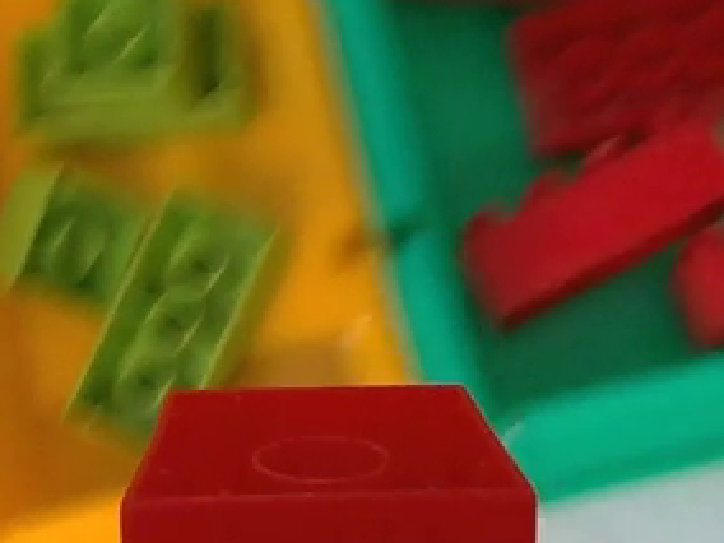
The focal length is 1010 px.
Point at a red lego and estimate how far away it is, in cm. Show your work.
Position in the image: (579, 233)
Endpoints: (583, 169), (630, 265)
Span in pixels = √((630 − 583)² + (265 − 169)²) = 107 px
True span ≈ 2.4 cm
Distance = focal length × true span ÷ span in pixels = 1010 × 2.4 ÷ 107 = 22.7 cm
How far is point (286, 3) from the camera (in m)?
0.205
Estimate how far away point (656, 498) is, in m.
0.244
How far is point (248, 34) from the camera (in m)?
0.270
